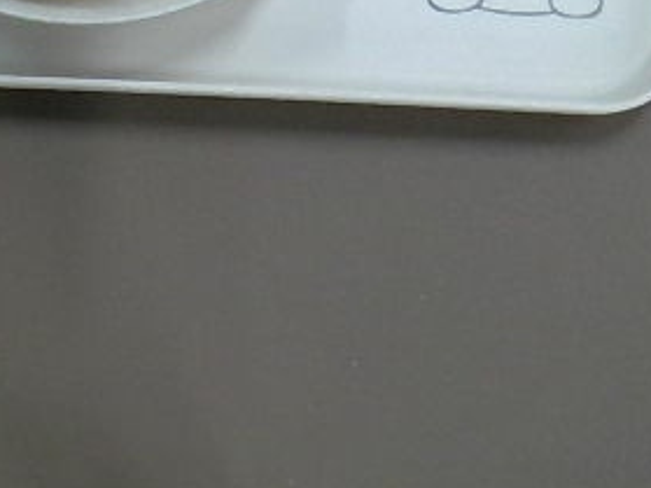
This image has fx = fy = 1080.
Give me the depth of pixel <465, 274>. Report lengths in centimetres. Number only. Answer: 38.1
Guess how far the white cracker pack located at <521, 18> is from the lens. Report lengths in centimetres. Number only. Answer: white cracker pack not found
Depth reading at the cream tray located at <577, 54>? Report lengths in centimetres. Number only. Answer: 39.5
